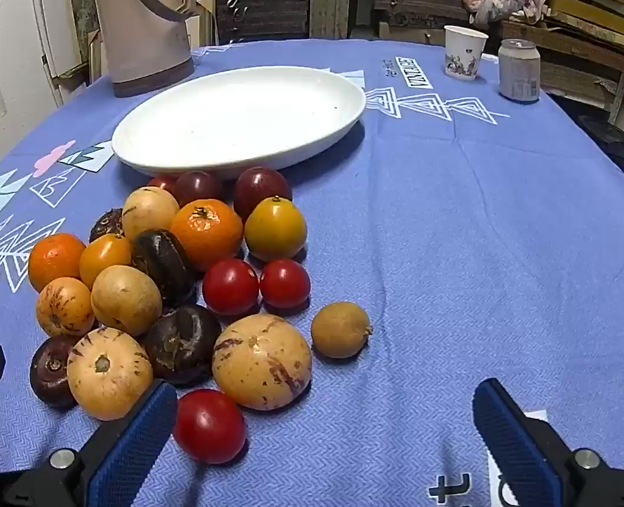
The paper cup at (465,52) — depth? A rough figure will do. 44cm
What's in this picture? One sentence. A pile of assorted round fruits and tomatoes sits on a blue patterned tablecloth in front of a white oval dish, with a pitcher-like container, a paper cup and a can further back and gripper fingers at the bottom.
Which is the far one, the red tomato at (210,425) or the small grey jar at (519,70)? the small grey jar
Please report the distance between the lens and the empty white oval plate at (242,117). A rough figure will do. 38cm
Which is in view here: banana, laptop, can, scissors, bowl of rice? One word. Can
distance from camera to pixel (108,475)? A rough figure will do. 6cm
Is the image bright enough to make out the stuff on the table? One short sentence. Yes, the table is evenly lit and the items on it are easy to see.
